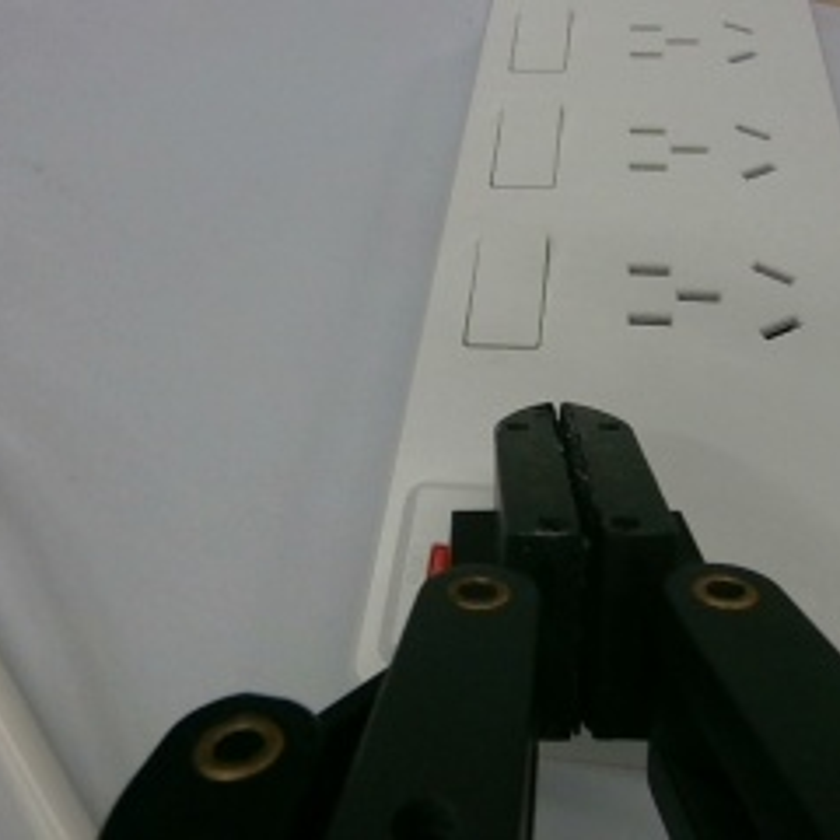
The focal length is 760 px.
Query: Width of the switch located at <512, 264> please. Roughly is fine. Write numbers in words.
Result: thirteen millimetres
